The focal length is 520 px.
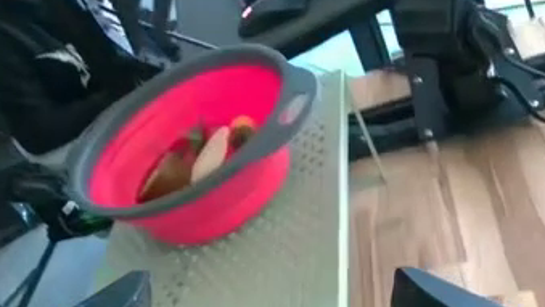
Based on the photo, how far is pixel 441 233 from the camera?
520 millimetres

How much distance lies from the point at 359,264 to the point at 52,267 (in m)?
2.236

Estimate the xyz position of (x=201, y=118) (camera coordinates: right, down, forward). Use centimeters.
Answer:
(-6.8, -3.3, 49.4)

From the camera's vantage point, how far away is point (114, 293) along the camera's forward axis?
0.087 m

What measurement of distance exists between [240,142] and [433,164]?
0.255 metres

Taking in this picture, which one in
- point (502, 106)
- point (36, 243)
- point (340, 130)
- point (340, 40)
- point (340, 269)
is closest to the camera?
point (340, 269)

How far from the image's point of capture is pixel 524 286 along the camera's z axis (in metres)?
0.444

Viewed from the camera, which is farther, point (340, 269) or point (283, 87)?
point (283, 87)

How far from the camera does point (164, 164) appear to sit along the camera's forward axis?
0.459m

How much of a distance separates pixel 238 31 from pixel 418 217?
1.626ft

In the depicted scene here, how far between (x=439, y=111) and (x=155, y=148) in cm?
33.5

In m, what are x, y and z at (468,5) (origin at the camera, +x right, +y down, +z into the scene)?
(0.187, -0.141, 0.529)

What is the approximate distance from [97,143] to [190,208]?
0.151 meters

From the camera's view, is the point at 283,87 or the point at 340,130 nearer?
the point at 283,87

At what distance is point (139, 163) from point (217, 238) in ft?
0.401

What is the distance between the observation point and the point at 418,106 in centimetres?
63.6

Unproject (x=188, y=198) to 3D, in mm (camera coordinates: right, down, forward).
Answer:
(-56, 30, 343)

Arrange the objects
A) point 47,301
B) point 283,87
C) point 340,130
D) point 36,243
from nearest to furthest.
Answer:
1. point 283,87
2. point 340,130
3. point 47,301
4. point 36,243

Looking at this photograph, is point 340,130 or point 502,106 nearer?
point 340,130

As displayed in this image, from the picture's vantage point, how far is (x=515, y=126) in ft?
1.926

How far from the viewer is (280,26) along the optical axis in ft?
2.879

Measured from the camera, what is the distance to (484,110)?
0.598 metres

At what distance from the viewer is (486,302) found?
88 mm
